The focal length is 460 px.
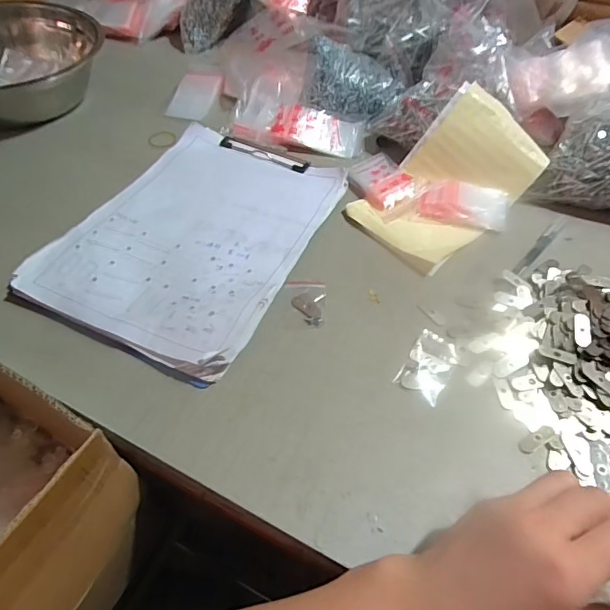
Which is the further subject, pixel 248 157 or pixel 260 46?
pixel 260 46

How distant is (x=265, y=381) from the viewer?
383 millimetres

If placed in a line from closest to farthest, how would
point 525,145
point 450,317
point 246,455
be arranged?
1. point 246,455
2. point 450,317
3. point 525,145

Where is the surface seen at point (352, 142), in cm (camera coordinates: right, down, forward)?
(5.9, -20.2, 57.5)

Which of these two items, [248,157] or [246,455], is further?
[248,157]

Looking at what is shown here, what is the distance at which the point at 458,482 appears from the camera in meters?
0.343

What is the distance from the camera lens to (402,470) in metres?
0.347

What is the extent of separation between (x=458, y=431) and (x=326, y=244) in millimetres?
223

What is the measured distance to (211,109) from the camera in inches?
24.58

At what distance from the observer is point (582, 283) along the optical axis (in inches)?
17.64

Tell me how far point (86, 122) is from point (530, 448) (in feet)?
1.954

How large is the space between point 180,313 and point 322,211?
19.4 cm

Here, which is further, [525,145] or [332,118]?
[332,118]

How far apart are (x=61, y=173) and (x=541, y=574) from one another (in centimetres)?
57.9

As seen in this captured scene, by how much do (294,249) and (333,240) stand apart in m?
0.049

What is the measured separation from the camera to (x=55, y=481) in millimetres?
279

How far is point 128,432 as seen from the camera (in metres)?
0.348

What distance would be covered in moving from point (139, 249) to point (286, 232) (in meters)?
0.144

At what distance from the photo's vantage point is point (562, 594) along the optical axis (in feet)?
0.735

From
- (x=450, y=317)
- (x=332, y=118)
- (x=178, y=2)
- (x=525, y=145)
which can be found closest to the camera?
(x=450, y=317)

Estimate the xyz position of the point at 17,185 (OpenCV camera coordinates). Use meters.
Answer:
(-0.321, -0.134, 0.517)

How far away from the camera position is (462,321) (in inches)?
17.05

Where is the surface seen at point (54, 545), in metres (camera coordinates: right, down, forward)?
(-0.161, 0.154, 0.296)
